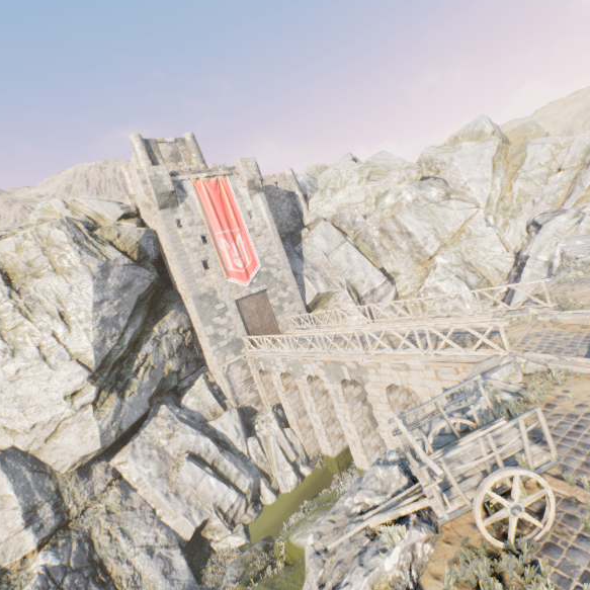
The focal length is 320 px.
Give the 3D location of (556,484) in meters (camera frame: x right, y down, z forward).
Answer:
(4.43, 3.19, 5.56)

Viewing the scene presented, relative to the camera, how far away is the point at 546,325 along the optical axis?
38.0ft

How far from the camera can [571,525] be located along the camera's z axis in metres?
4.91

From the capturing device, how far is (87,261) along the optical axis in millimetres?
20086

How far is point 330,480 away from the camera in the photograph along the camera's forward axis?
20.5 metres

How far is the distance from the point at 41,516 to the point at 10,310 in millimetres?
10803

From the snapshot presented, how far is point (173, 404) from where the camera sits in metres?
22.3

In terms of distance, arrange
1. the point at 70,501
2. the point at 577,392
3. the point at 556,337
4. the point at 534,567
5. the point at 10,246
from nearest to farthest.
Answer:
the point at 534,567
the point at 577,392
the point at 556,337
the point at 70,501
the point at 10,246

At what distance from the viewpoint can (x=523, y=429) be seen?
15.7ft

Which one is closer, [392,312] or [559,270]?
[559,270]

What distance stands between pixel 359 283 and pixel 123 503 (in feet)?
75.5

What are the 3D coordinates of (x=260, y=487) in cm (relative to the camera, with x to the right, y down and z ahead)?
(-216, 1212, 2102)

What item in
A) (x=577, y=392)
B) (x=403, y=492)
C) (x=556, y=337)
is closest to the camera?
(x=403, y=492)

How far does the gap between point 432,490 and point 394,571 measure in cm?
128

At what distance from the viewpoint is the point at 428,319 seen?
54.0ft

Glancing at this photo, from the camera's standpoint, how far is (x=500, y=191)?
27.1 meters

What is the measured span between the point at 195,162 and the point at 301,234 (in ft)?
39.0

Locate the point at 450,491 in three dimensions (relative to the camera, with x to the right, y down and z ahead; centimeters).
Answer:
(253, 317, 535)

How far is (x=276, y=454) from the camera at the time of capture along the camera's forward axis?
22.0 meters

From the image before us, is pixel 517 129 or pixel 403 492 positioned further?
pixel 517 129

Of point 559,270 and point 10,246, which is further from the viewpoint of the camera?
point 10,246

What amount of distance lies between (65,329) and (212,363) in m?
9.45

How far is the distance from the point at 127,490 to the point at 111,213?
1840 centimetres
